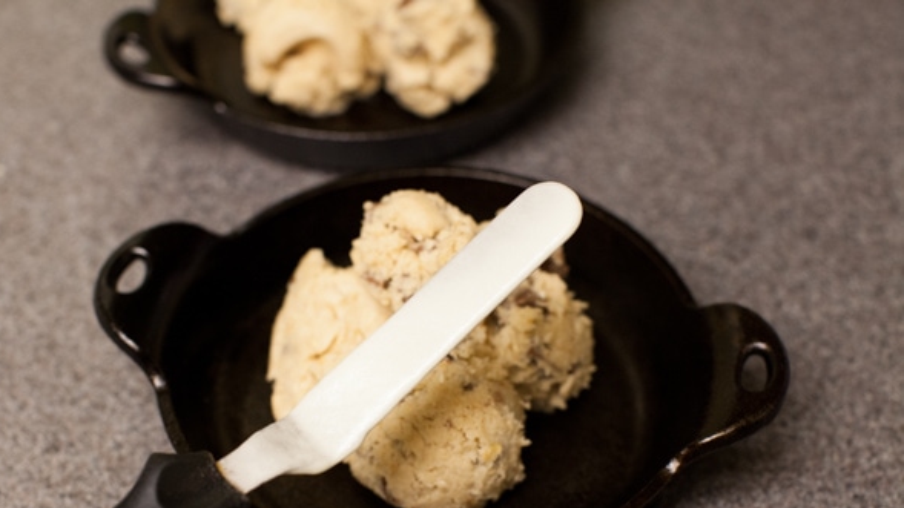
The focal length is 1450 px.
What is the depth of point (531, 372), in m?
0.391
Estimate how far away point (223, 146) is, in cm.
52.1
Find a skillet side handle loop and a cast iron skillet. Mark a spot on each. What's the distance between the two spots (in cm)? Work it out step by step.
Skillet side handle loop: pixel (740, 376), depth ≈ 37.2 cm
Cast iron skillet: pixel (570, 450), depth ≈ 40.1 cm
Gap across the image ≈ 4.6 cm
Depth gap = 40.1 - 37.2 = 2.9 cm
Straight-line distance = √(gap across the image² + depth gap²) = √(4.6² + 2.9²) = 5.4 cm
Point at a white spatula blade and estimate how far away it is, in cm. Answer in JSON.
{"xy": [409, 343], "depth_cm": 33.9}
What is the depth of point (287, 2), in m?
0.494
